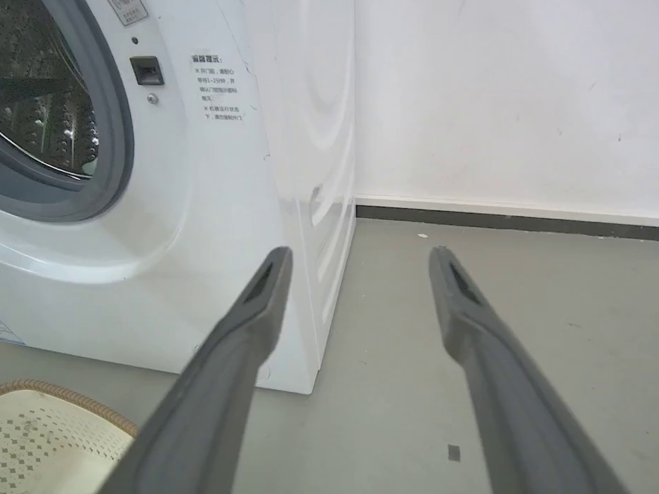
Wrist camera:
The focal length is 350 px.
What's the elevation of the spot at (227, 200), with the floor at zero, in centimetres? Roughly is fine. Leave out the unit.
38
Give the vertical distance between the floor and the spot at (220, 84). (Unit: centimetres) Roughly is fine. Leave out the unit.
48
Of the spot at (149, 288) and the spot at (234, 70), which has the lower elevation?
spot at (149, 288)
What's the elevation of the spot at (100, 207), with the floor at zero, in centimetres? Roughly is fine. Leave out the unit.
35
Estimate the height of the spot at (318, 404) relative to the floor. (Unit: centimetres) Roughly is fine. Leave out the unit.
0
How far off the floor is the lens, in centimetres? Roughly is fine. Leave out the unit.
55
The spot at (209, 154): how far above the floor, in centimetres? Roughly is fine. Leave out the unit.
43
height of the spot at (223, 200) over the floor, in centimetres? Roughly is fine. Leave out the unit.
38
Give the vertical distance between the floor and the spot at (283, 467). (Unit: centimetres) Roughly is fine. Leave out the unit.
0
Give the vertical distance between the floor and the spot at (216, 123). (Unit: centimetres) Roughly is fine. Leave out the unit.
45
